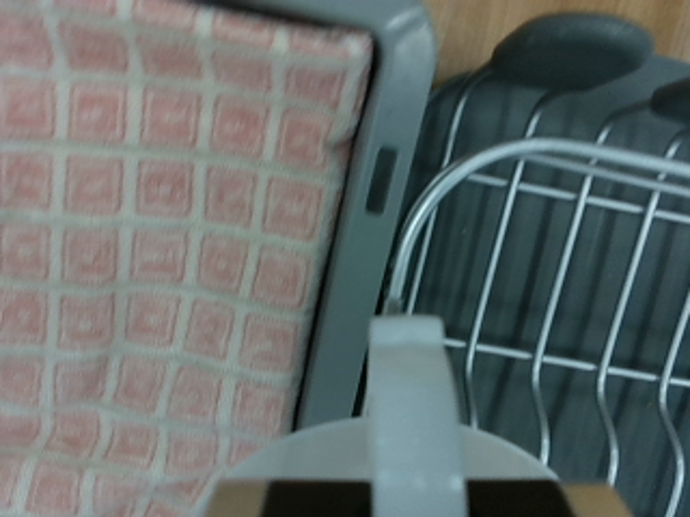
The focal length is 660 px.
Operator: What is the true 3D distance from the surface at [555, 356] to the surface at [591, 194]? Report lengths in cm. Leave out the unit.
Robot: 7.8
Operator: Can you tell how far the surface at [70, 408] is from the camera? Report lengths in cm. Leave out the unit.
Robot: 23.3
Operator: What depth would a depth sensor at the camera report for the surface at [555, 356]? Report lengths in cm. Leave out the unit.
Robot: 31.6
